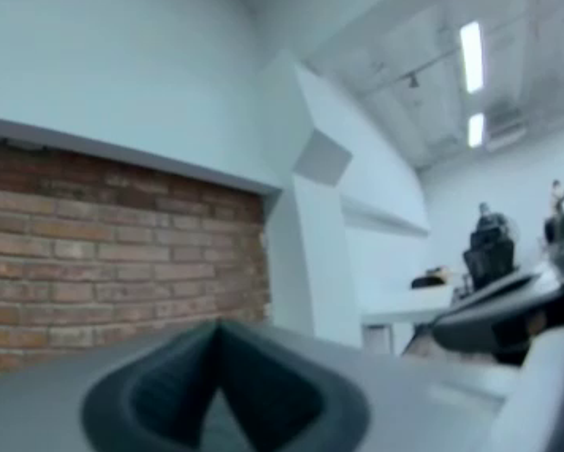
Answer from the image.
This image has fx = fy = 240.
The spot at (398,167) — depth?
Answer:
In camera coordinates, the spot at (398,167) has a depth of 322.5 cm.
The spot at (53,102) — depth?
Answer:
In camera coordinates, the spot at (53,102) has a depth of 36.3 cm.
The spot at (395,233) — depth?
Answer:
In camera coordinates, the spot at (395,233) has a depth of 272.7 cm.
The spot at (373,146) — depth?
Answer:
In camera coordinates, the spot at (373,146) has a depth of 244.2 cm.
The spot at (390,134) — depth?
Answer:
In camera coordinates, the spot at (390,134) has a depth of 363.3 cm.
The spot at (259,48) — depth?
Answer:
In camera coordinates, the spot at (259,48) has a depth of 127.2 cm.
